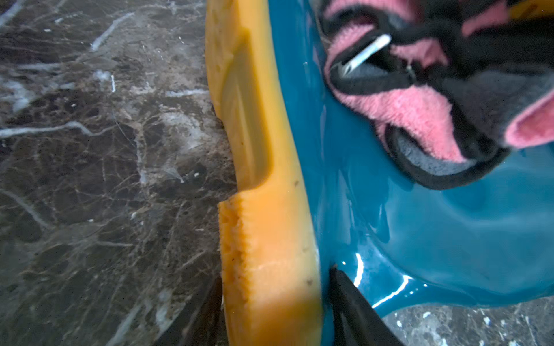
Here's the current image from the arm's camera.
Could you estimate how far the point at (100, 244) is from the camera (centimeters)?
10.5 centimeters
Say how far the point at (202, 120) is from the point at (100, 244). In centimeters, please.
8.9 centimeters
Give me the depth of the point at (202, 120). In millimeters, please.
136 millimeters
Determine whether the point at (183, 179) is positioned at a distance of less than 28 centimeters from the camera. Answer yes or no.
Yes
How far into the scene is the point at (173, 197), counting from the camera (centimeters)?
11.9 centimeters
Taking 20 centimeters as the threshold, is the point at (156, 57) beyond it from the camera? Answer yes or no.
No
